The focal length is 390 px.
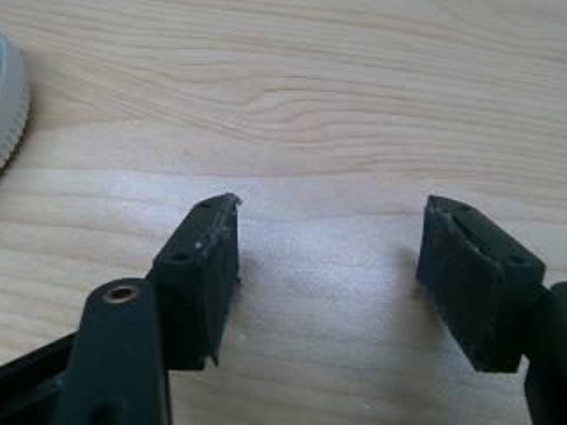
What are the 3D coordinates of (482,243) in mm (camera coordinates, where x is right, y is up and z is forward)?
(37, -6, 70)

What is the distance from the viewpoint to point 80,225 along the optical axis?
0.384 feet

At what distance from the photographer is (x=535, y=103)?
0.137 m

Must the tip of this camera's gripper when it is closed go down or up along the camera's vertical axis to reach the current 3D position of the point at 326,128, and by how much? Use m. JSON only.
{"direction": "up", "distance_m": 0.036}

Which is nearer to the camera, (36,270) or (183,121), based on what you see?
(36,270)

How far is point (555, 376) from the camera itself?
0.059m

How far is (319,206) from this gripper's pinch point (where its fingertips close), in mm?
11

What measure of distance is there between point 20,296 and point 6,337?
11 millimetres

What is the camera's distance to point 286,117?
13.6 cm

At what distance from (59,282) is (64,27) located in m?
0.116

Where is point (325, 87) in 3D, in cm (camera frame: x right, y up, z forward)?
(1.6, 4.7, 14.3)

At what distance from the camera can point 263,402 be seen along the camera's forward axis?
92 millimetres

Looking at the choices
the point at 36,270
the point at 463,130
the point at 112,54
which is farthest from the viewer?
the point at 112,54

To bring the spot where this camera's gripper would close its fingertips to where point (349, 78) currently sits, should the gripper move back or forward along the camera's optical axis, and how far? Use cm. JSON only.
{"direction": "forward", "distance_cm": 3.3}

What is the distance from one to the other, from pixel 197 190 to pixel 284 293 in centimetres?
4.3

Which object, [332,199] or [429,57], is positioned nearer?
[332,199]

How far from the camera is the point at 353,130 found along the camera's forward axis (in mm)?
132

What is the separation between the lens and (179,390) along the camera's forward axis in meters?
0.094

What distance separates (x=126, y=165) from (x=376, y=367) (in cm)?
9.7

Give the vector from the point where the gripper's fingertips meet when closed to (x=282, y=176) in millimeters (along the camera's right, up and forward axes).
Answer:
(-14, 18, 12)

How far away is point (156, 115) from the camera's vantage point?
138 mm

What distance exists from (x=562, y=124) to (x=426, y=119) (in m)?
0.049

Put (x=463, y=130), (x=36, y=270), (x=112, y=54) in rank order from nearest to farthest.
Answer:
(x=36, y=270) < (x=463, y=130) < (x=112, y=54)

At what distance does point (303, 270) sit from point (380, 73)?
0.280 feet

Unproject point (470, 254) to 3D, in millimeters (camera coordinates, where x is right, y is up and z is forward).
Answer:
(36, -8, 72)

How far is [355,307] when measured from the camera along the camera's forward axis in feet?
0.337

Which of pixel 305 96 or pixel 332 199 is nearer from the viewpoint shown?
pixel 332 199
